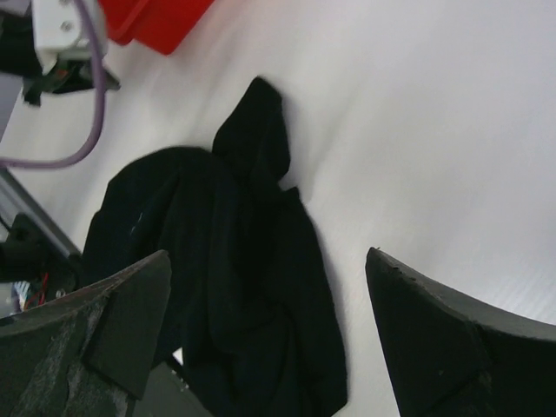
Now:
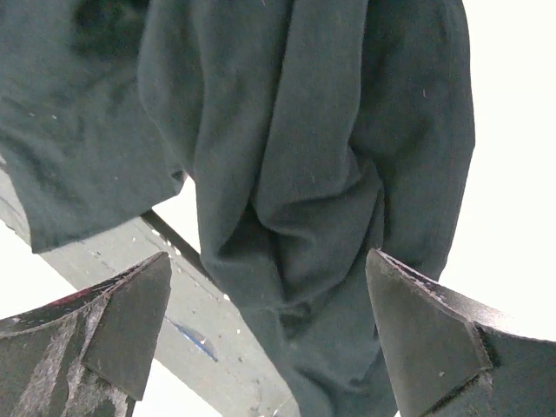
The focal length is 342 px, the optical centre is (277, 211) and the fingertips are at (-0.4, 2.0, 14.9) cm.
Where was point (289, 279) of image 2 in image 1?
[235, 385]
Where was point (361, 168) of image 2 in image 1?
[271, 310]
